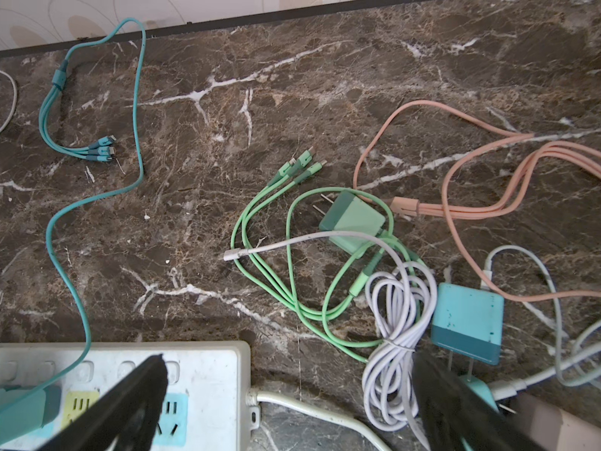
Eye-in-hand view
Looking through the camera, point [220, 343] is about 214 mm away.
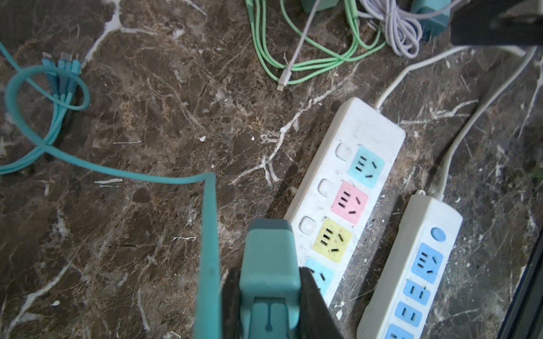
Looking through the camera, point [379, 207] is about 243 mm away.
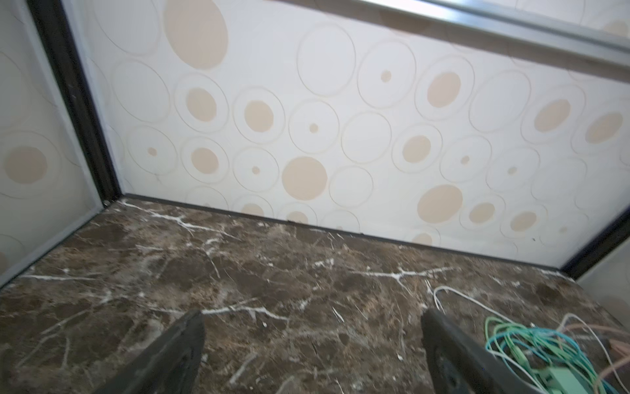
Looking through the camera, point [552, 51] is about 372 mm away.
